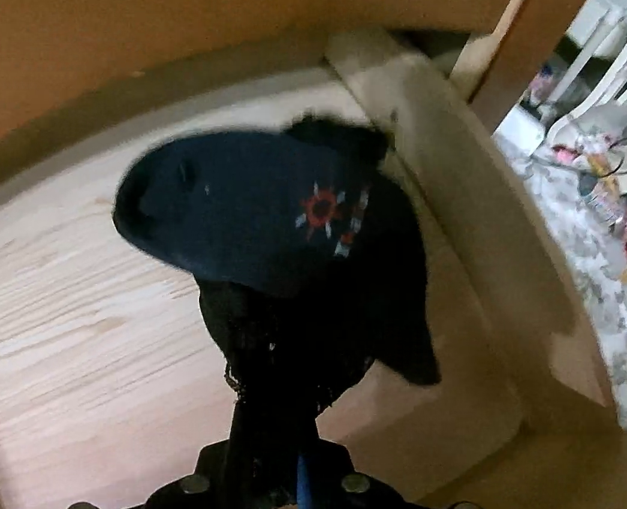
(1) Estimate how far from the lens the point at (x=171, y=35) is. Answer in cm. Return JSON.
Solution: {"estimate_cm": 8.9}
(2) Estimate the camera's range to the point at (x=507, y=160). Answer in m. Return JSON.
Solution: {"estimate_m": 0.162}
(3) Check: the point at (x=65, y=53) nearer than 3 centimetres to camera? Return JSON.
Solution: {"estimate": false}
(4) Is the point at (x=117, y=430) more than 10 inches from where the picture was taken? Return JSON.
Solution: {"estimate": false}
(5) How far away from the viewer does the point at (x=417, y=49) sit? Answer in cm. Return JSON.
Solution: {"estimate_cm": 18.6}
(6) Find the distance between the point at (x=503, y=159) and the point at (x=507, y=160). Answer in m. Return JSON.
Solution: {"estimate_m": 0.002}
